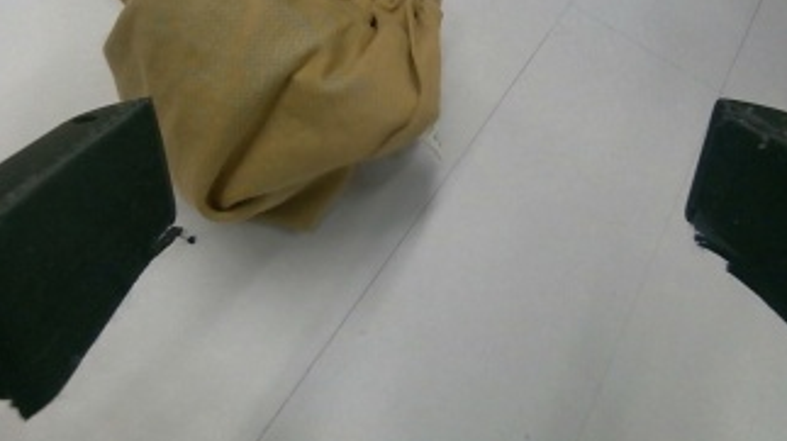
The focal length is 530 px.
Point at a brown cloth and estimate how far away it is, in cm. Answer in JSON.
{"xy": [276, 35], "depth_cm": 14.9}
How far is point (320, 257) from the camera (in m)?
0.205
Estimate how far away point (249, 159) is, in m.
0.158
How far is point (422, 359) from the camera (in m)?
0.193
